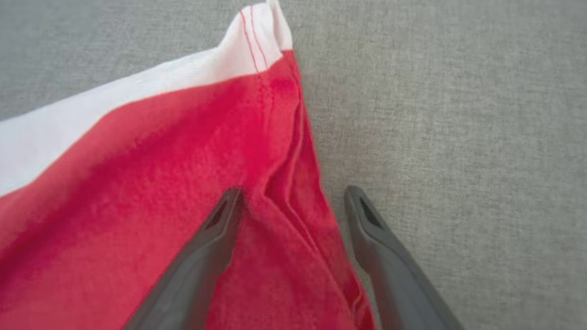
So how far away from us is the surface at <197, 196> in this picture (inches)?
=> 4.1 in
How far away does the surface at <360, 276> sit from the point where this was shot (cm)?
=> 9.1 cm
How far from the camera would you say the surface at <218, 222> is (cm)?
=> 8.6 cm
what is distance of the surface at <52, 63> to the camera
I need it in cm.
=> 14.9 cm
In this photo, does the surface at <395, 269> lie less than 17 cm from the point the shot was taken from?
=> yes
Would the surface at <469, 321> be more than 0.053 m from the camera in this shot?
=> yes
